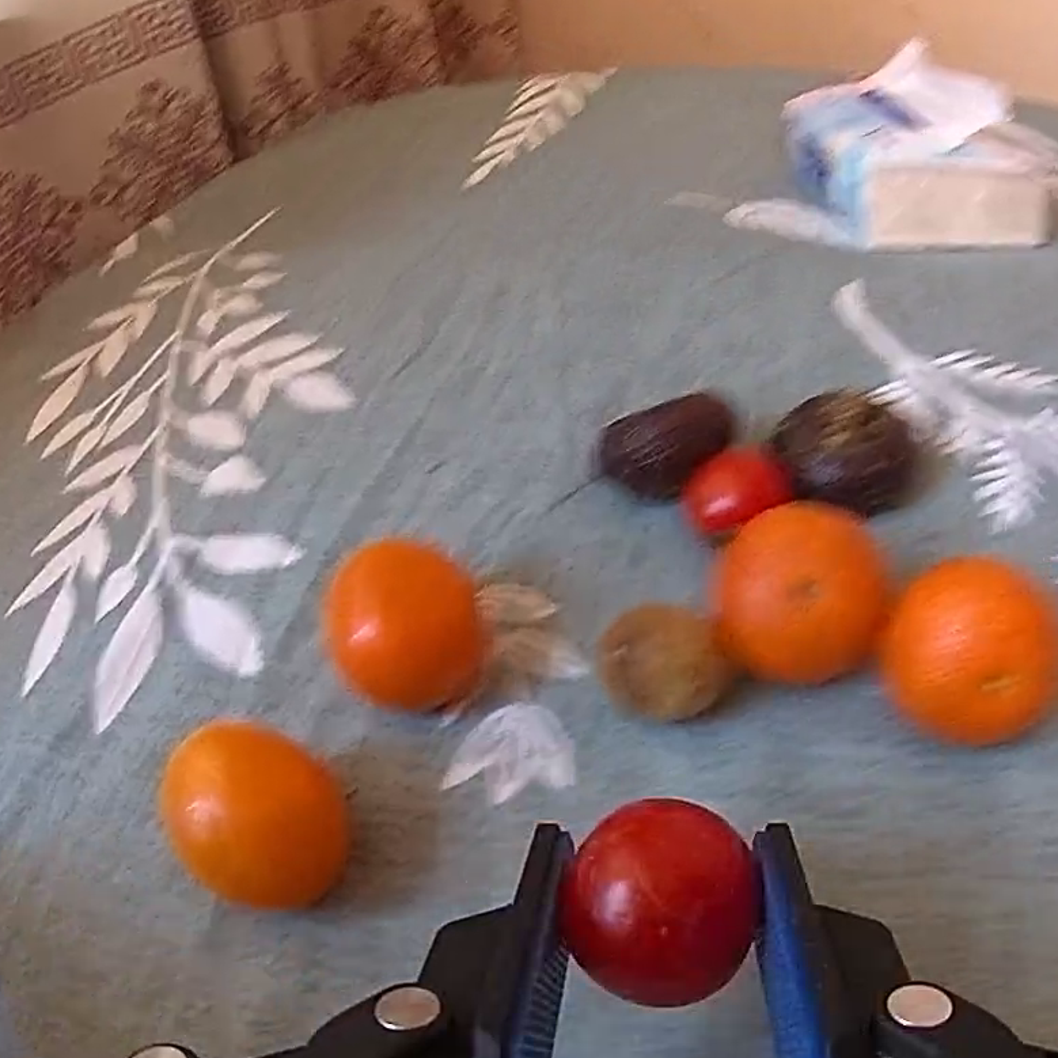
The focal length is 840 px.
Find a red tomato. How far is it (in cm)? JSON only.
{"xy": [660, 895], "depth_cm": 10.3}
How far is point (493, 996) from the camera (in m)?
0.080
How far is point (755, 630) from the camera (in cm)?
17.5
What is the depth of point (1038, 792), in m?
0.164
